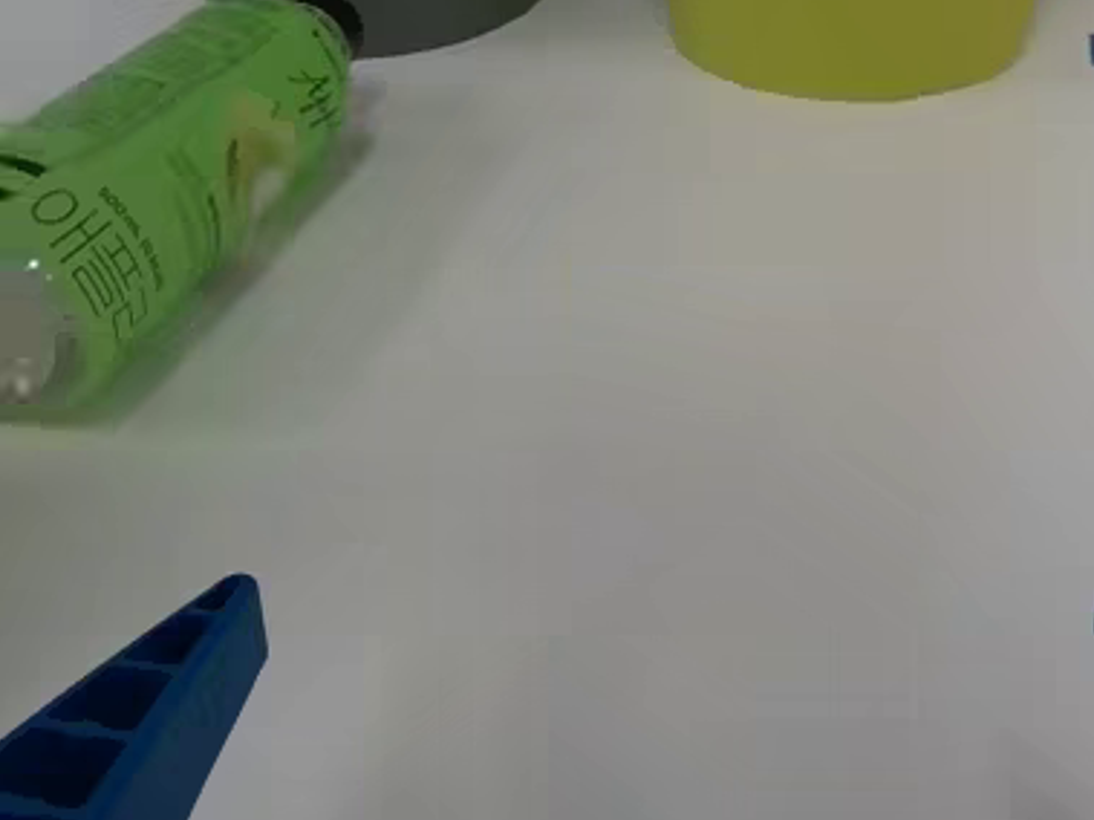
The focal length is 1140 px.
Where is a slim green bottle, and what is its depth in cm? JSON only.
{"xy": [111, 212], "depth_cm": 27.8}
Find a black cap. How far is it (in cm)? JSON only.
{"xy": [353, 30], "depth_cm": 42.8}
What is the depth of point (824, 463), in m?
0.27
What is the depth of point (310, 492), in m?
0.27
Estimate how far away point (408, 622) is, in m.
0.23
